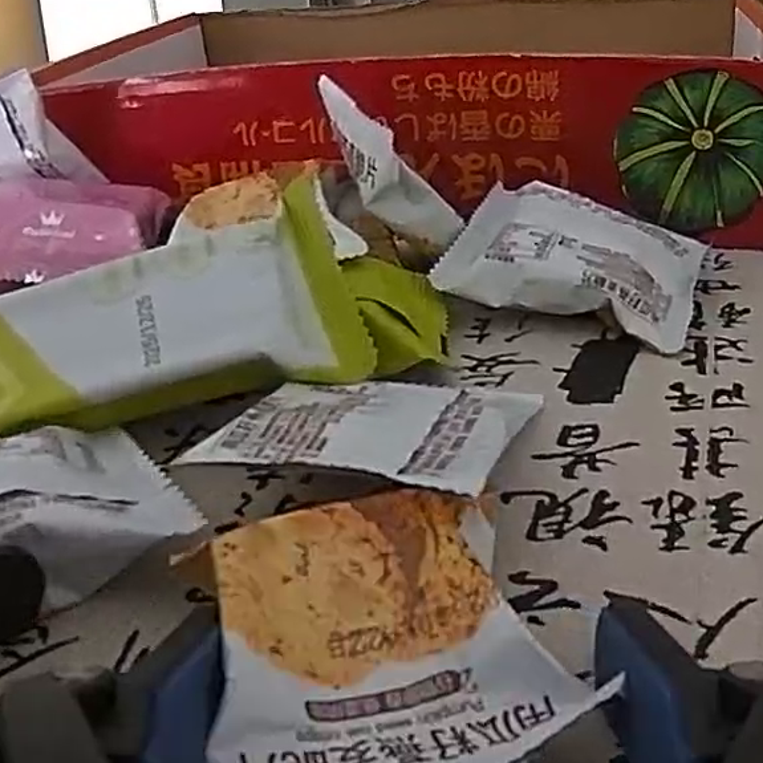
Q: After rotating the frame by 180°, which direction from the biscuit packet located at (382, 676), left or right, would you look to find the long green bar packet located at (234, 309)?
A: right
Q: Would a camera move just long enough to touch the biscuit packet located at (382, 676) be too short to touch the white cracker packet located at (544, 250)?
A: yes
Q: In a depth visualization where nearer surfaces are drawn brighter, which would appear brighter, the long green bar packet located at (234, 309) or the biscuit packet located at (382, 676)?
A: the biscuit packet
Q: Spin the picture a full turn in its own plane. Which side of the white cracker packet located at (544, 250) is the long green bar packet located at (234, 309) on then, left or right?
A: left
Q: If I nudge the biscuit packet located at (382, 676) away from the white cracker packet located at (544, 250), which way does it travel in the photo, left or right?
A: left
